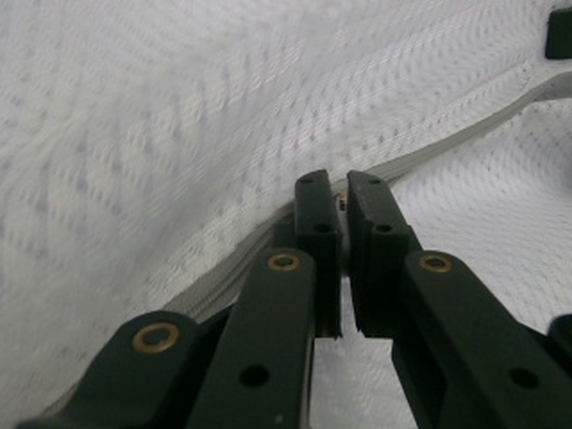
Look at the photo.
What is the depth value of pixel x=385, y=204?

0.092m

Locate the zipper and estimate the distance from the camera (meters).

x=469, y=134, 0.170m

